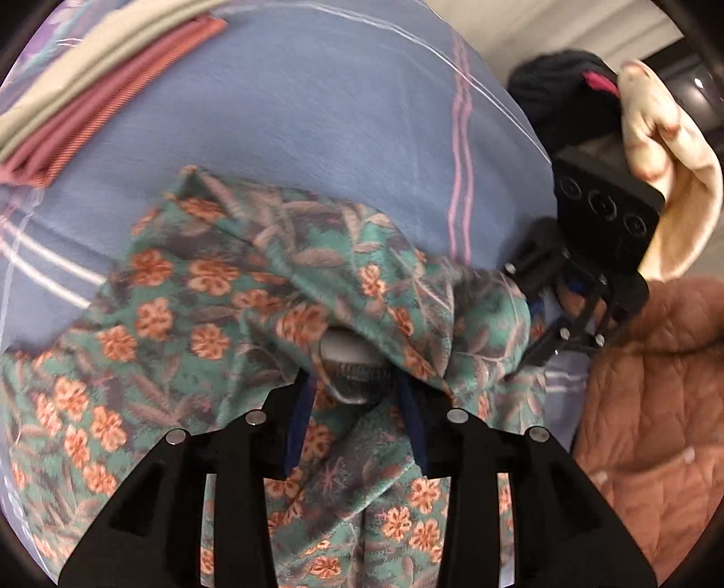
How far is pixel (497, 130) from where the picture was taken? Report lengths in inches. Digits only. 8.7
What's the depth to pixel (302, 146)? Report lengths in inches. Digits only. 5.1
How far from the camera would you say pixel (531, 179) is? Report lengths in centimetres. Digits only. 24.0
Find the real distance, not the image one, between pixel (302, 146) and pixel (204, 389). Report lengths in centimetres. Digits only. 12.4
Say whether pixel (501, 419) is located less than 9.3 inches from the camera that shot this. Yes.
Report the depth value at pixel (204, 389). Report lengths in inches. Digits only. 3.8
